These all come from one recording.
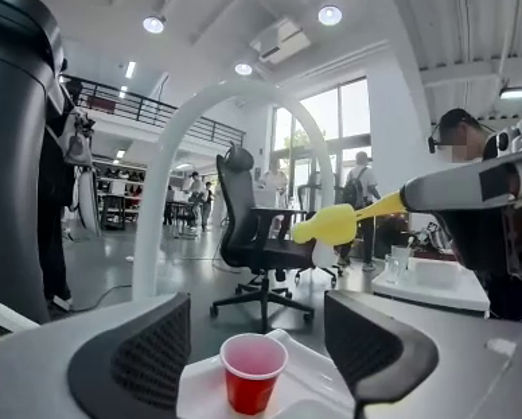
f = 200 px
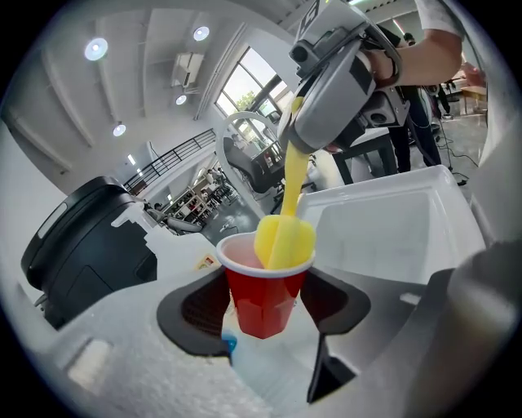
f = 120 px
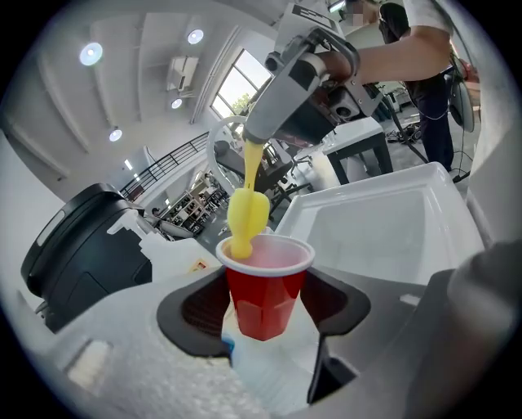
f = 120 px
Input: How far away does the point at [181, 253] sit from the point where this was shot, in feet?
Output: 0.5
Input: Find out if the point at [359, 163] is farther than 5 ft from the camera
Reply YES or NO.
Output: NO
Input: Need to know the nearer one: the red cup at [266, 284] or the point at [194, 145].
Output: red cup at [266, 284]
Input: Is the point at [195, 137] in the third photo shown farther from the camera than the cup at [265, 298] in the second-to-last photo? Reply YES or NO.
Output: YES
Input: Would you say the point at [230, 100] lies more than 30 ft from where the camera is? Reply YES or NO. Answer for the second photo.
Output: NO
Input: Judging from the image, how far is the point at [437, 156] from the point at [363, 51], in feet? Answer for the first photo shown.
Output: 9.2
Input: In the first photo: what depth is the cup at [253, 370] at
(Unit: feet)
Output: 0.7
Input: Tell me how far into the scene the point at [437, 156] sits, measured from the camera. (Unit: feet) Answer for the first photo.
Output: 10.0
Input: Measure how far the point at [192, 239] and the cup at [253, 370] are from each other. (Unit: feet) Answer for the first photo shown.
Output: 12.5
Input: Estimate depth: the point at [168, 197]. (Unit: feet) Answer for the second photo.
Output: 15.3
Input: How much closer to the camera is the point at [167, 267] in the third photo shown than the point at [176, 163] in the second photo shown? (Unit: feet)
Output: 14.5
